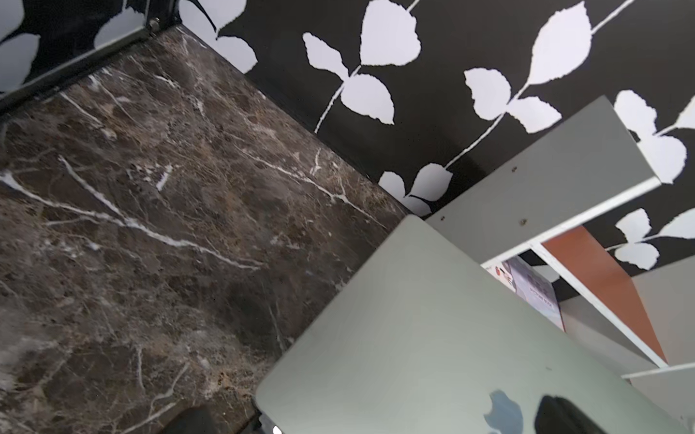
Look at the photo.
**please estimate depth for the surface at (97, 329)
I need it in inches.**
approximately 11.8 in

**camera distance: the surface at (503, 388) less than the surface at (40, 50)? Write 1 for yes and 0 for no.**
1

**Would the surface at (525, 30) be farther from the viewpoint than the surface at (226, 327)? Write 1 for yes and 0 for no.**
1

